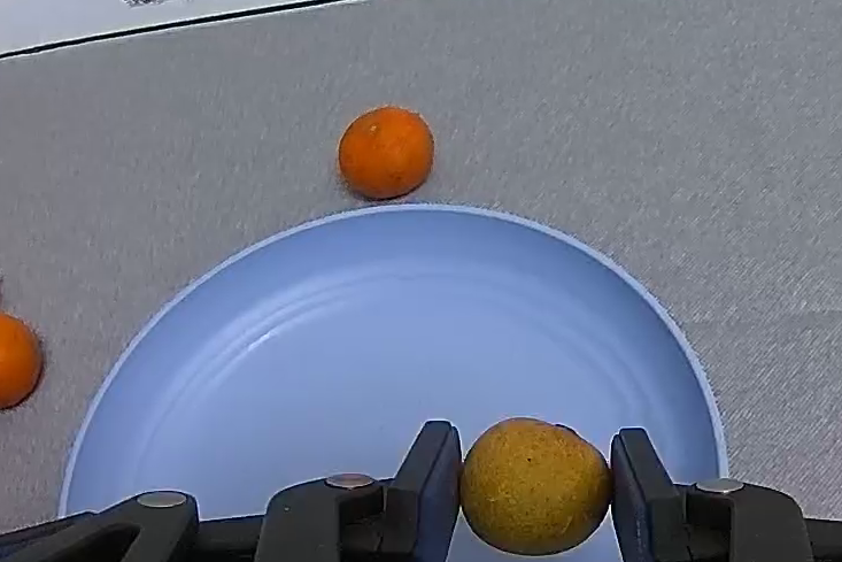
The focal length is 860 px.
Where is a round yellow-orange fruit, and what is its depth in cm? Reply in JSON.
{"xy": [534, 487], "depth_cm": 12.2}
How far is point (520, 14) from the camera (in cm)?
39.9
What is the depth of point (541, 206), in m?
0.32
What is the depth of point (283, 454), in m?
0.26
